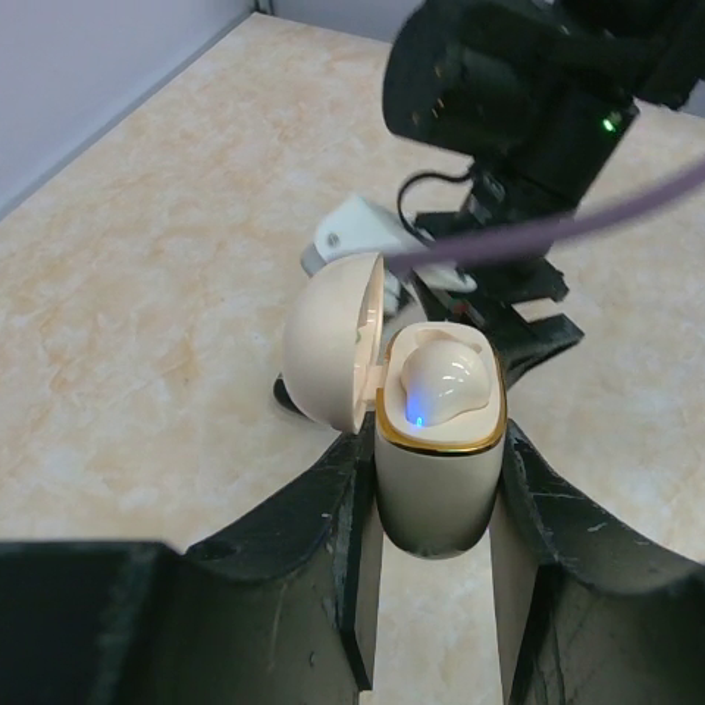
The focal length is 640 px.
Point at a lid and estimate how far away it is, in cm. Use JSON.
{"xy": [331, 341], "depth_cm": 10.4}
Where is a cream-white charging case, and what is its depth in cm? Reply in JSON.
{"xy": [439, 461], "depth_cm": 9.9}
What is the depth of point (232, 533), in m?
0.081
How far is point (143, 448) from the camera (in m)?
0.456
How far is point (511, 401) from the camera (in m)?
0.495
